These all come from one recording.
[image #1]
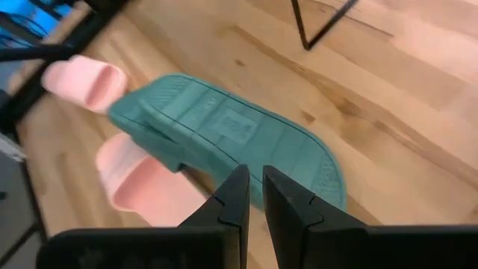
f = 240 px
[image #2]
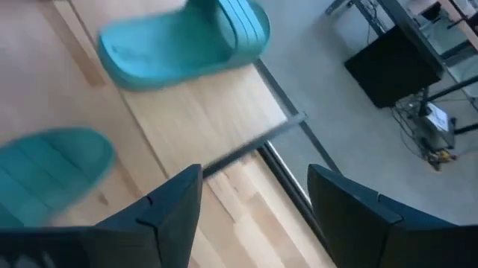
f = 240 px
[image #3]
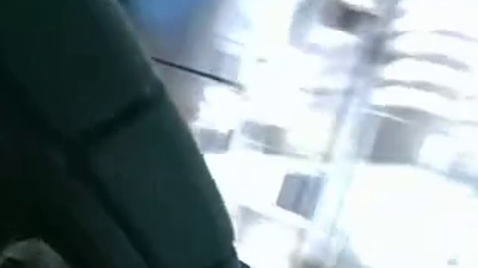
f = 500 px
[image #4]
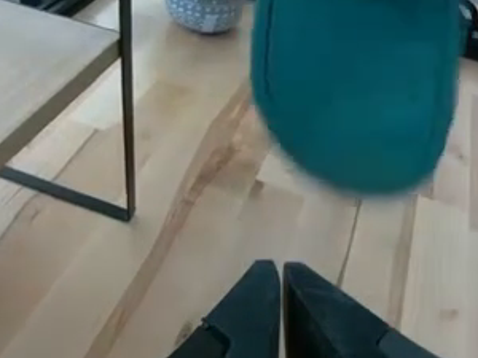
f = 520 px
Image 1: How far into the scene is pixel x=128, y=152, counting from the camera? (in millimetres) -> approximately 330 millimeters
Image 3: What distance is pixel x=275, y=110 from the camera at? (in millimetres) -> approximately 3482 millimeters
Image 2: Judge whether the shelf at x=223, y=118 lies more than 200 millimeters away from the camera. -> yes
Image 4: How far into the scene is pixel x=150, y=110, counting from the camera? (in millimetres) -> approximately 474 millimeters
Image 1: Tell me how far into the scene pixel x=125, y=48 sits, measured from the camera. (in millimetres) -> approximately 513 millimeters
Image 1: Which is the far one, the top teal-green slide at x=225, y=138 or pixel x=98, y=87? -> pixel x=98, y=87
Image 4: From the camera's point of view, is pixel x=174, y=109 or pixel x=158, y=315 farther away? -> pixel x=174, y=109
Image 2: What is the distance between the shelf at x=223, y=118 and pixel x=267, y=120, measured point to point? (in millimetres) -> approximately 69 millimeters
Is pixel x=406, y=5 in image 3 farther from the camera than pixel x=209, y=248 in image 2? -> yes
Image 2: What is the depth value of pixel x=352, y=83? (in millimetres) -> approximately 2381 millimeters
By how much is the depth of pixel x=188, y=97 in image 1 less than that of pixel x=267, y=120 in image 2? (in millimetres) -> 64 millimeters
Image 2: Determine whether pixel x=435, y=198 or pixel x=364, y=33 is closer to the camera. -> pixel x=435, y=198
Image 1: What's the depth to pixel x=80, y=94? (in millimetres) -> approximately 432 millimeters
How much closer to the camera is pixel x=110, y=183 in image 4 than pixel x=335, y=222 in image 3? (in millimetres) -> 3012 millimeters
